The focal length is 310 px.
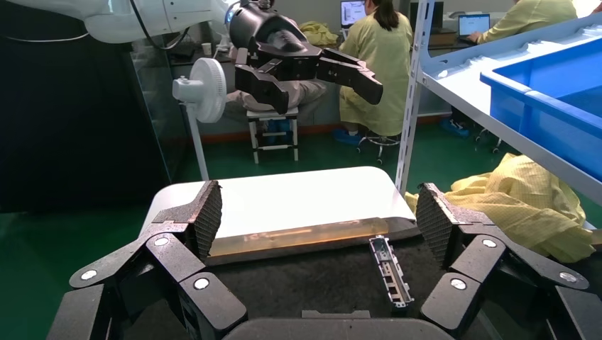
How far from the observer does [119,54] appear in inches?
57.62

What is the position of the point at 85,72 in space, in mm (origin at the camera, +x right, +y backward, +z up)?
(-1053, -1485, 490)

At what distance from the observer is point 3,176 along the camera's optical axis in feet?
5.64

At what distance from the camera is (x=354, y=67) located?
0.34 metres

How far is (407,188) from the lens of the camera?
6.876 ft

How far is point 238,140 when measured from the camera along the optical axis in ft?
9.00

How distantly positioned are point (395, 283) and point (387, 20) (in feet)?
6.71

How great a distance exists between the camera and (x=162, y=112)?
6.631 feet

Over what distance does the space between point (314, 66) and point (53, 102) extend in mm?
1749

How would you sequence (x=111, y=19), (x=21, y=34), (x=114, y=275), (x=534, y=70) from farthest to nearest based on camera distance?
(x=21, y=34)
(x=111, y=19)
(x=534, y=70)
(x=114, y=275)

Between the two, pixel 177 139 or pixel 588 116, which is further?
pixel 177 139

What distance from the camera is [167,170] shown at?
1949mm

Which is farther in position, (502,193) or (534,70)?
(502,193)

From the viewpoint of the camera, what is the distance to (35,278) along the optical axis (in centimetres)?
153.2

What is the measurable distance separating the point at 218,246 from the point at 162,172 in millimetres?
1483

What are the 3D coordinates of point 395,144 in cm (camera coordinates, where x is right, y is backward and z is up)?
(70.3, -236.0, 21.9)

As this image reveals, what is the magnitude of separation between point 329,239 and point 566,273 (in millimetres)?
495

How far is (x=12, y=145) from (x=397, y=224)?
2.02m

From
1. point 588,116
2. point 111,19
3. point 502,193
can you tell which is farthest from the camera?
point 502,193

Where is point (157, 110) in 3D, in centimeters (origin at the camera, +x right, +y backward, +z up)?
(-89.8, -191.1, 39.3)

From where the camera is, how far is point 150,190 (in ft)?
6.22

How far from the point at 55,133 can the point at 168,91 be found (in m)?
0.78

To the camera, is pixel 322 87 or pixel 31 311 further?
pixel 322 87
